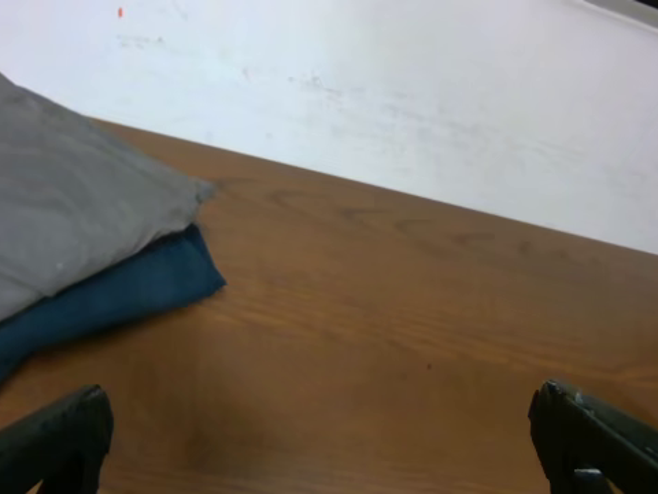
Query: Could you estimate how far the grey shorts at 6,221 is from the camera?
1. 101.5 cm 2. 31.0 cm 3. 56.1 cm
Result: 2
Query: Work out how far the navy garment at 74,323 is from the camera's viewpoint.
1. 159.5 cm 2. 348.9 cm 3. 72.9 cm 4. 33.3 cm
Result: 4
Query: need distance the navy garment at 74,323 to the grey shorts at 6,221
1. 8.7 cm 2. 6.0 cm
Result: 1
